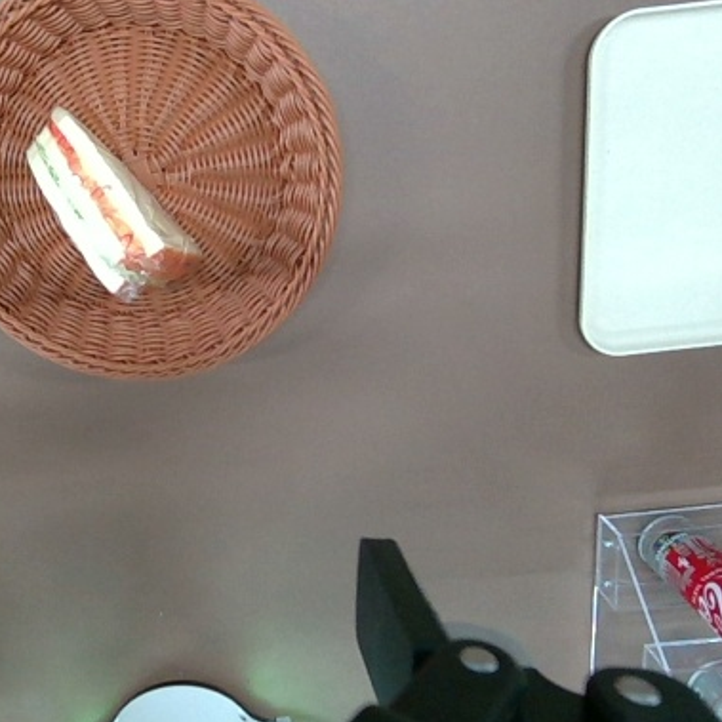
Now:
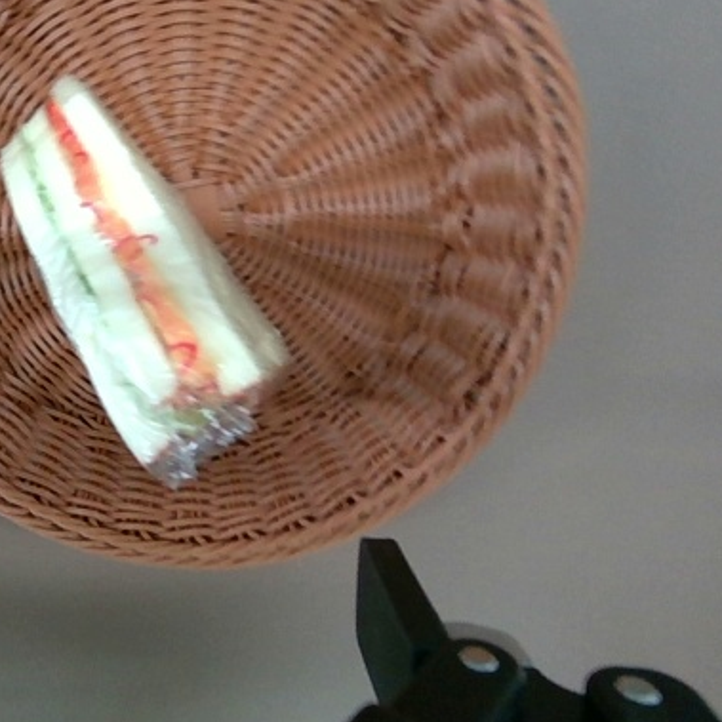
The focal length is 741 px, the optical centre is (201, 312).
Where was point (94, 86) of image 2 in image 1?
[73, 110]
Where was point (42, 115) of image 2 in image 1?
[47, 129]
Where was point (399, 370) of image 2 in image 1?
[266, 255]
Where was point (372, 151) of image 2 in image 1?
[232, 130]
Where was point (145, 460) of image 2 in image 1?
[114, 291]
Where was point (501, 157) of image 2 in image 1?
[299, 126]
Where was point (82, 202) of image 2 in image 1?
[72, 173]
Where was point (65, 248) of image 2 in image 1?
[65, 198]
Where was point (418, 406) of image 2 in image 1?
[276, 273]
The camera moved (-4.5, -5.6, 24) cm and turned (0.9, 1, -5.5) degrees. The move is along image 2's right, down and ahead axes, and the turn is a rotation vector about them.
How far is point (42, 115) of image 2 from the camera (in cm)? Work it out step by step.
Same point in image 1: (47, 129)
Lens distortion: small
Corrected for the turn = (47, 129) rotated by (-0.9, -1, 5.5) degrees = (52, 126)
Shift in y = 126 - 115 = 11 px
Pixels from centre = 126 - 312 = -186 px
Depth = (focal length * move down - pixels from centre * move ahead) / shift = (741 * (-5.6) - (-186) * 24) / 11 = (-4149.6 - (-4464)) / 11 = 314.4 / 11 = 28.6 cm
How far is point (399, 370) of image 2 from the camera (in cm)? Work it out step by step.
Same point in image 1: (266, 255)
Lens distortion: small
Corrected for the turn = (266, 255) rotated by (-0.9, -1, 5.5) degrees = (258, 273)
Shift in x = 258 - 399 = -141 px
Pixels from centre = 258 - 201 = 57 px
Depth = (focal length * move right - pixels from centre * move ahead) / shift = (741 * (-4.5) - 57 * 24) / (-141) = (-3334.5 - 1368) / (-141) = -4702.5 / (-141) = 33.4 cm
